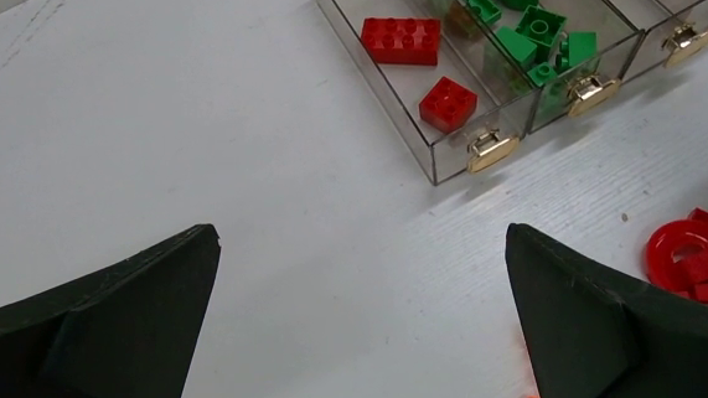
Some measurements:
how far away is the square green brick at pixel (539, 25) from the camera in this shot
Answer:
14.8 inches
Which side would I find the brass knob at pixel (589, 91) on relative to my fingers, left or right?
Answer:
Right
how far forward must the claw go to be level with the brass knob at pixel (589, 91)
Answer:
6.8 inches
